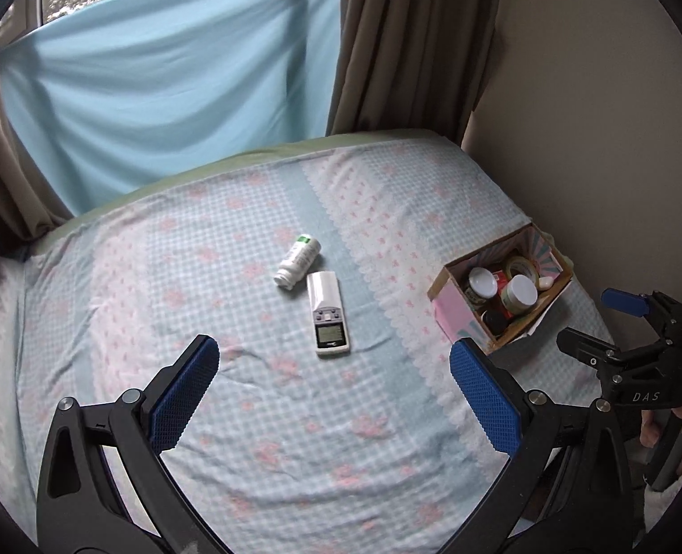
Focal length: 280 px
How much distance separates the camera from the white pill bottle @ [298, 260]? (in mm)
498 millimetres.
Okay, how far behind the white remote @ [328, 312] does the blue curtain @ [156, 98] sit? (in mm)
118 millimetres.
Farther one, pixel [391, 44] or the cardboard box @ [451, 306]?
Pixel [391, 44].
